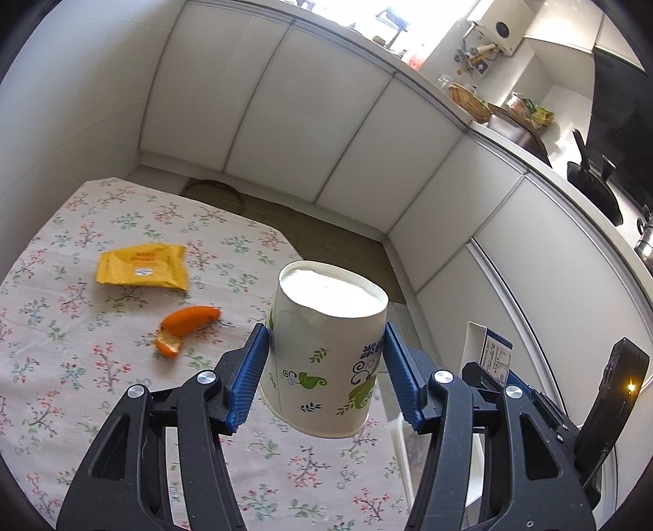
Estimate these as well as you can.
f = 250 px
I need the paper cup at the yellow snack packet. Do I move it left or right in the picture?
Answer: left
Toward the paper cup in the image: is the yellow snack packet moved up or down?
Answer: down
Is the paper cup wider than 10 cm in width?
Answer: Nope.
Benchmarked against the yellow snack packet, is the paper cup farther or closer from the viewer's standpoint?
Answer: closer
